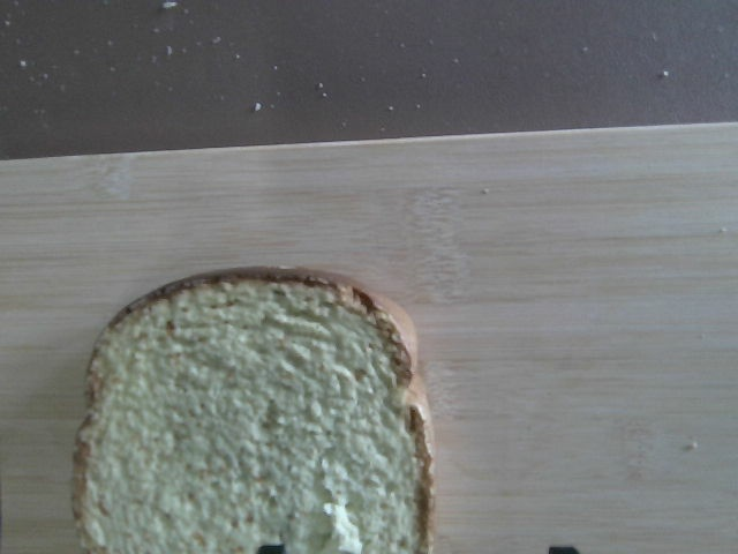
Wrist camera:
Input: hey which is further back, the point at (128,22) or the point at (236,425)
Output: the point at (128,22)
Input: How far into the scene is the point at (408,60), counting from the camera?
Output: approximately 7.6 inches
Input: Guess how far the point at (37,509) is from the lens.
Output: approximately 7.3 inches
Input: Need the farther of the point at (28,89) and the point at (635,484) from the camera.
Output: the point at (28,89)
